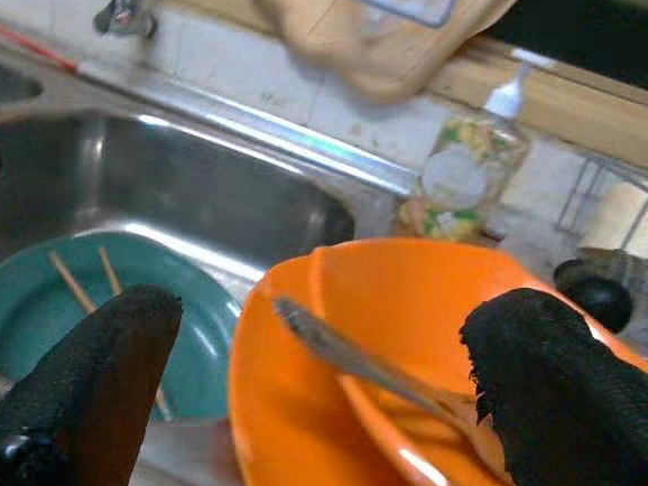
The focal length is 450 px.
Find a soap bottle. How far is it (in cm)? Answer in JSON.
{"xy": [480, 150], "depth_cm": 40.9}
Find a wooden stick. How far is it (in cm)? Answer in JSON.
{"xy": [111, 273], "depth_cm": 39.2}
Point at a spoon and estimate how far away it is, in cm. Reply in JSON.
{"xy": [454, 408], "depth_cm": 21.7}
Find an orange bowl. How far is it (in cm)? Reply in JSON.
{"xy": [399, 296], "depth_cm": 25.0}
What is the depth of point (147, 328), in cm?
8.5
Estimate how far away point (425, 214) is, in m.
0.456
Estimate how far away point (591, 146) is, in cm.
50.7
